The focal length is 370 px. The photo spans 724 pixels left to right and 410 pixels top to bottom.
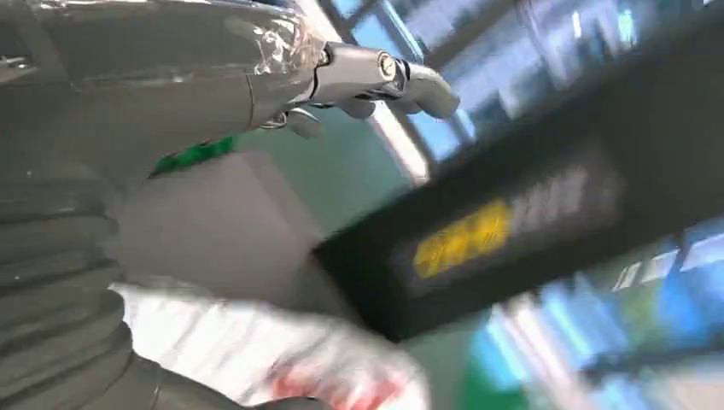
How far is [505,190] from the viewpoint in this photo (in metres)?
0.311

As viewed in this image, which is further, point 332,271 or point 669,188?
point 332,271

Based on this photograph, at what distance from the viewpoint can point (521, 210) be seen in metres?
0.311

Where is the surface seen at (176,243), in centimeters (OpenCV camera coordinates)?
(-16.7, 3.2, 31.8)

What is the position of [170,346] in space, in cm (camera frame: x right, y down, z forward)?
(-14.5, 10.3, 26.6)

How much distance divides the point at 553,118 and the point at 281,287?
0.294m

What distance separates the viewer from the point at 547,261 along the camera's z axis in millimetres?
315

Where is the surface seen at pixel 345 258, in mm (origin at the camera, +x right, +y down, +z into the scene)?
(-26, 59, 417)

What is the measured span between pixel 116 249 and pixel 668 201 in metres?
0.413

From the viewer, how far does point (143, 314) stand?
263 millimetres

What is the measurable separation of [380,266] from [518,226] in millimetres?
151

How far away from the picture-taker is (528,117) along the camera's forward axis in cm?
28.5

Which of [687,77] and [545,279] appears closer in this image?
[687,77]

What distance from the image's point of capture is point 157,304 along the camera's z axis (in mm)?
276

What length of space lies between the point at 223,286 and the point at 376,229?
0.518 feet

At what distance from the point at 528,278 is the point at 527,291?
0.014 metres

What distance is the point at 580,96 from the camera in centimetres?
26.4

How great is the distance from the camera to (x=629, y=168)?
265mm

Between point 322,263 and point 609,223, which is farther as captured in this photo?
point 322,263

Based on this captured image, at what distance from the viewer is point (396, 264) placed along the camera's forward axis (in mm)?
388

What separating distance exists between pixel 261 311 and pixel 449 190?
0.681 feet
